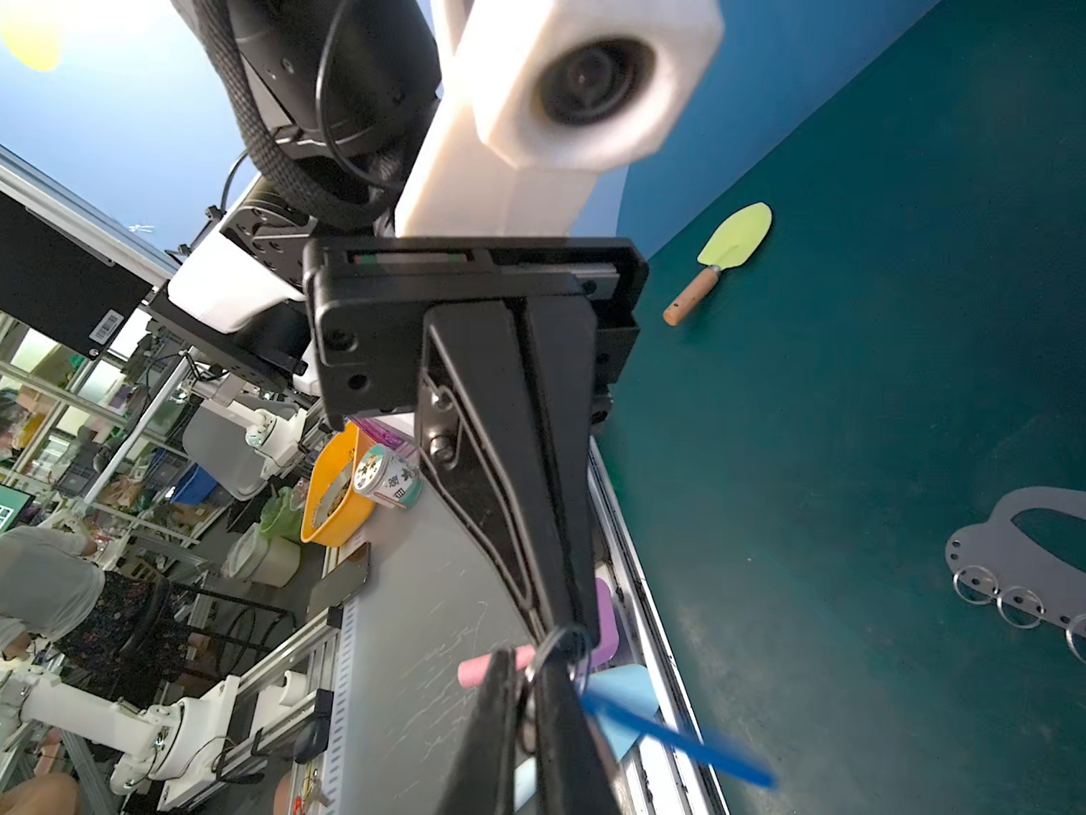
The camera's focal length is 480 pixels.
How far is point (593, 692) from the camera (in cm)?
44.1
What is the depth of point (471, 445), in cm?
12.5
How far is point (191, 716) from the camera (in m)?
0.825
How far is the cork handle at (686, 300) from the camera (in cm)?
59.7
